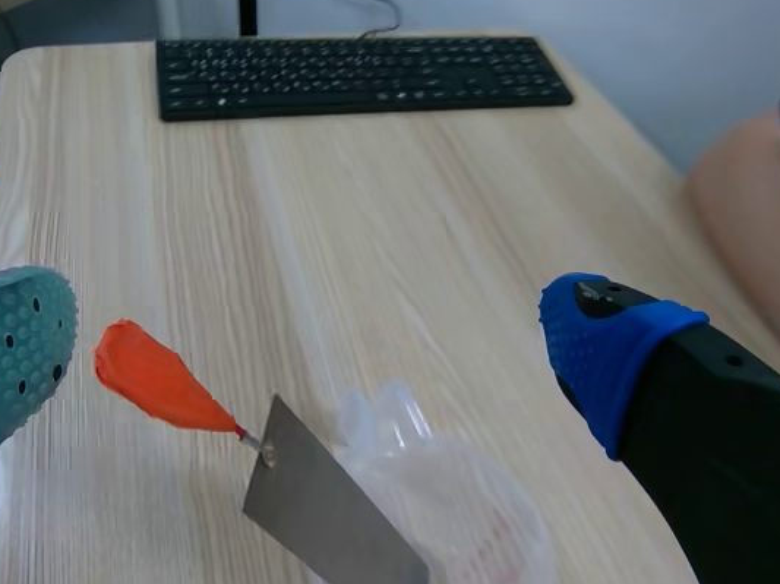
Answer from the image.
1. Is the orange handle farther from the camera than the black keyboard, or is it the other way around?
the black keyboard
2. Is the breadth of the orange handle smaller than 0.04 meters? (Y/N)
Y
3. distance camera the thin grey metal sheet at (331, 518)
approximately 0.212 meters
